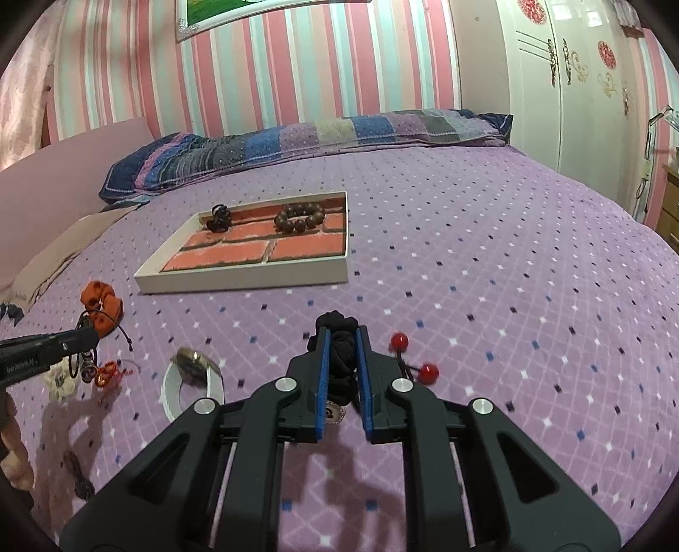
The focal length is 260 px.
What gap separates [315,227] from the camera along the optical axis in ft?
1.45

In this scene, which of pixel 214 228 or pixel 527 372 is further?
pixel 214 228

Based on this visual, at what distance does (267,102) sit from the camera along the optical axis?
1.43 metres

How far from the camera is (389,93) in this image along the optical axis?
141.6 cm

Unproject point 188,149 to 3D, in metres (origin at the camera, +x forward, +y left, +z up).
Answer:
(1.262, 0.902, 0.722)

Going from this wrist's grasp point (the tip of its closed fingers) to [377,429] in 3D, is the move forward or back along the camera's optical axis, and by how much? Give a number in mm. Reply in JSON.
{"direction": "back", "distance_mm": 71}

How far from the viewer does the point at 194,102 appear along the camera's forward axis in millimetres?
1365

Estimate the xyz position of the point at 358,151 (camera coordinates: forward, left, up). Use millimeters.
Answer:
(1022, -83, 499)

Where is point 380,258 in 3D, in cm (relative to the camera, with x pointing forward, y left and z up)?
(34.2, -5.5, 1.5)

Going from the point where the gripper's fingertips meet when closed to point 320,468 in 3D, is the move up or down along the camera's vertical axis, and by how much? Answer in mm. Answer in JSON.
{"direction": "down", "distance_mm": 93}

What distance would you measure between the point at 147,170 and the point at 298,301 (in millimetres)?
1404

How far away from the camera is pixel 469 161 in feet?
2.50

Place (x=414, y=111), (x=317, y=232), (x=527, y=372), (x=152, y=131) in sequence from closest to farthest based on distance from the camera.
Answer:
(x=527, y=372), (x=317, y=232), (x=414, y=111), (x=152, y=131)

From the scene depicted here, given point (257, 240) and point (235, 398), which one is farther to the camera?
point (257, 240)

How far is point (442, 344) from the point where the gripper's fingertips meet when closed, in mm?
125

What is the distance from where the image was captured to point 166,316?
0.924ft

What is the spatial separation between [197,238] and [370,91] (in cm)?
152.4

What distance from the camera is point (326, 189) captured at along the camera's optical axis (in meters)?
0.61

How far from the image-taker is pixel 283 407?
0.07 meters

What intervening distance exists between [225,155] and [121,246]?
0.68 meters

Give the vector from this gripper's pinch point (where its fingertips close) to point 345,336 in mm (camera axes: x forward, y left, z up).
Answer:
(-4, -2, 4)

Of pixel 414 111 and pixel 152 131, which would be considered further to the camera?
pixel 152 131

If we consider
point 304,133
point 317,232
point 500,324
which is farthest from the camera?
point 304,133

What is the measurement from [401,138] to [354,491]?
1180 millimetres

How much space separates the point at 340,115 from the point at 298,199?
52.66 inches

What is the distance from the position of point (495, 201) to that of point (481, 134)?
0.85 meters

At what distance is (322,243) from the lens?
15.46 inches
